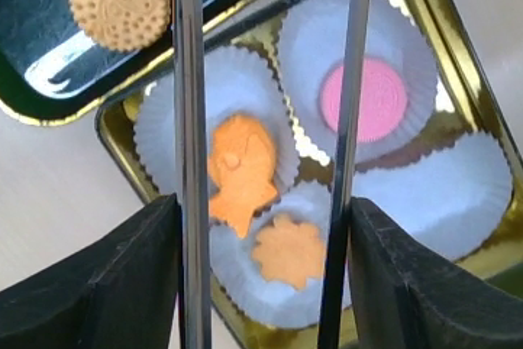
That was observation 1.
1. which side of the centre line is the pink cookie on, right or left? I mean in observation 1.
Right
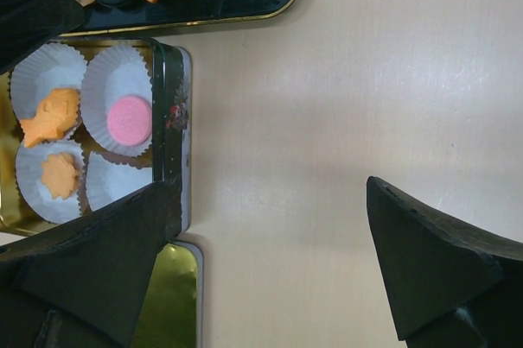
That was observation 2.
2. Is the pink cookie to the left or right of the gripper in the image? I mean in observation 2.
Left
